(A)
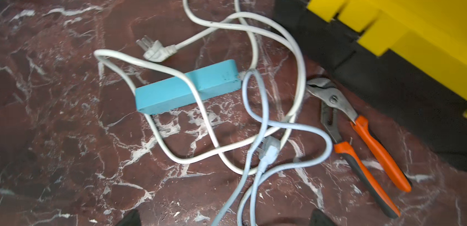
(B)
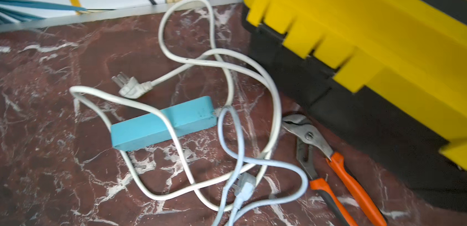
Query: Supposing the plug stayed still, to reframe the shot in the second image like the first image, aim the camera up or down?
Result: down
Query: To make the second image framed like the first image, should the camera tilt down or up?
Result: down
